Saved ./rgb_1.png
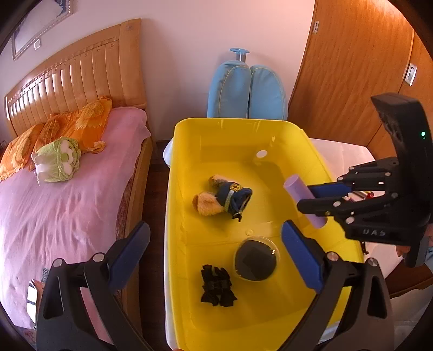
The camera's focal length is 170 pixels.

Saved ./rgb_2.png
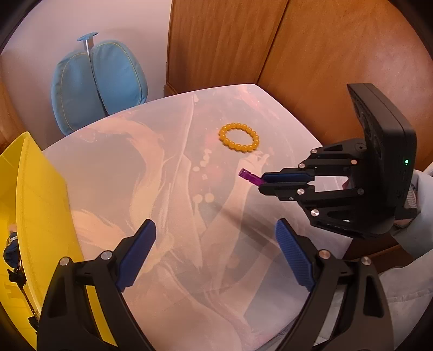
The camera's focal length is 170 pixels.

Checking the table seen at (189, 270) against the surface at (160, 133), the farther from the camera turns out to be the surface at (160, 133).
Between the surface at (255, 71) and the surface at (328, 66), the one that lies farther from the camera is the surface at (255, 71).
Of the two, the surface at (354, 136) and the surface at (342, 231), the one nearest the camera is the surface at (342, 231).
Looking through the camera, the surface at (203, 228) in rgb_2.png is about 0.212 metres away.
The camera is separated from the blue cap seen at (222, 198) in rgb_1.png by 0.264 metres.
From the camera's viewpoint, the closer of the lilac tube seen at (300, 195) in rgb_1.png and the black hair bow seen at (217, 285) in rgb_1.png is the lilac tube.
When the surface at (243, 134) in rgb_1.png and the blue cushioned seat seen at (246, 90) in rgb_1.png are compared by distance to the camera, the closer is the surface at (243, 134) in rgb_1.png.
